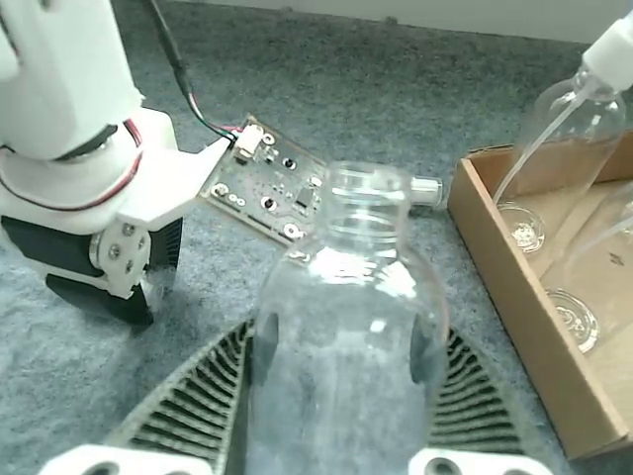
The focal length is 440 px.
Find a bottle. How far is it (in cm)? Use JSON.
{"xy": [572, 131], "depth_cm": 19.9}
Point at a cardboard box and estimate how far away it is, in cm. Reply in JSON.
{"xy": [586, 390], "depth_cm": 17.7}
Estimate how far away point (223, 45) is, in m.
0.388
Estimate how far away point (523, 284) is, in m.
0.208
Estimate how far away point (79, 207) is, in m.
0.147
